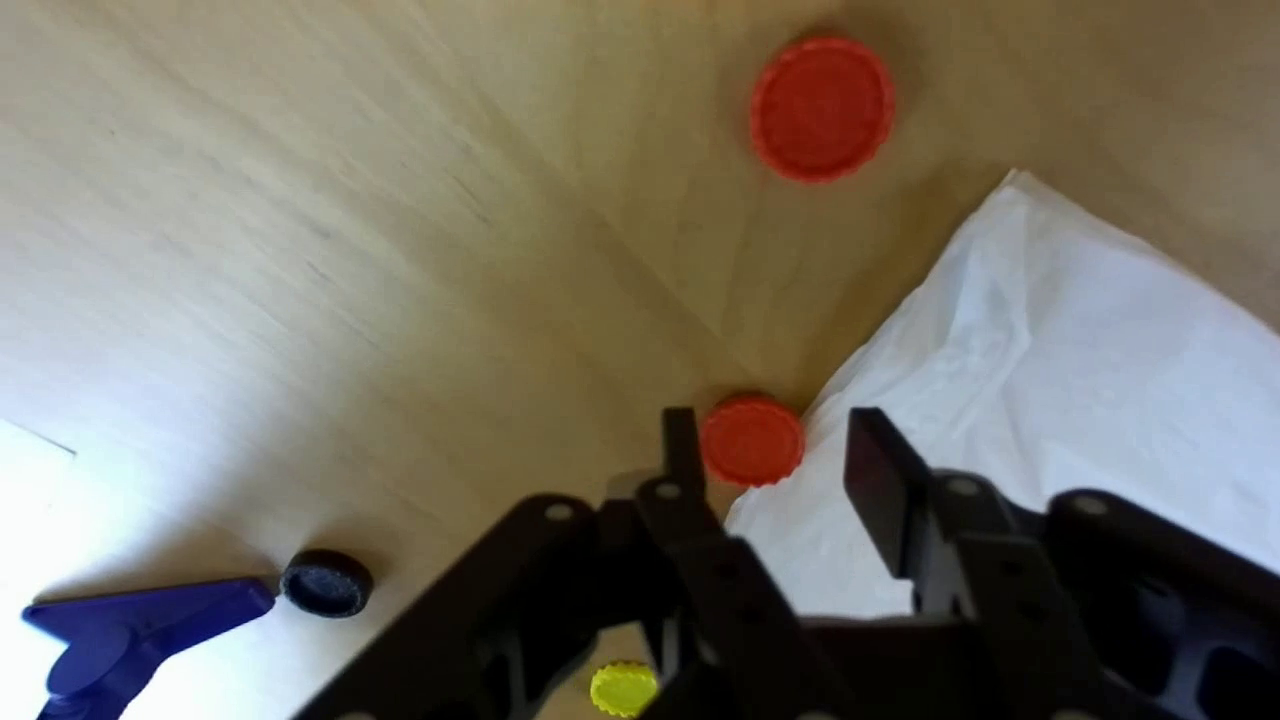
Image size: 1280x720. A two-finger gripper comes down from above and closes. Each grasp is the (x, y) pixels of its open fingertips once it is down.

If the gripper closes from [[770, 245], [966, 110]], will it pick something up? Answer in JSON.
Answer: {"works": false, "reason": "slips"}

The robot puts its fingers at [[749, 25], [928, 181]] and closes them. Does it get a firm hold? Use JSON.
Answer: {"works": false, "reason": "slips"}

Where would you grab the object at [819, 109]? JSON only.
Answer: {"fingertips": [[719, 174], [929, 32]]}

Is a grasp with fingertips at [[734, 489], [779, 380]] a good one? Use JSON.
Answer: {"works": true}

